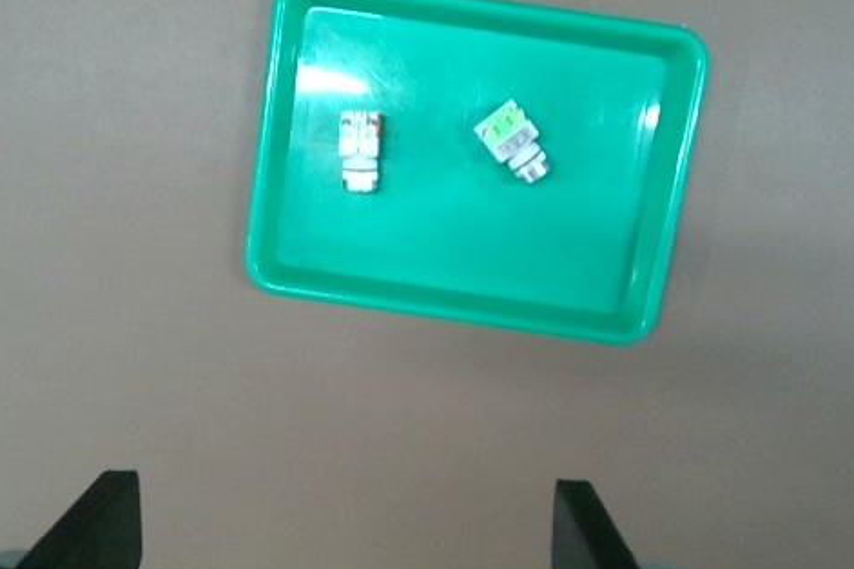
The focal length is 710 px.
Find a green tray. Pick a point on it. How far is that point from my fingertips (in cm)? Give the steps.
Where the fingertips would meet: at (347, 519), depth ~ 16.4 cm
Green tray: at (561, 254), depth ~ 58.8 cm
Ahead = object depth - fingertip depth = 58.8 - 16.4 = 42.4 cm
Right of the fingertips ~ 15.2 cm
Down from the fingertips ~ -6.2 cm
Distance = sqrt(ahead**2 + right**2 + down**2) = sqrt(42.4**2 + 15.2**2 + (-6.2)**2) = 45.5 cm
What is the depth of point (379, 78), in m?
0.568
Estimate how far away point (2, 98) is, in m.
0.578
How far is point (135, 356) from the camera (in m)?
0.611
